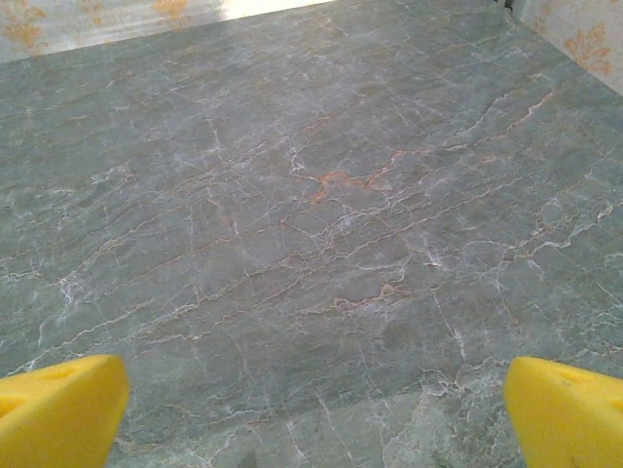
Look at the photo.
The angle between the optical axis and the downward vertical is 39 deg.
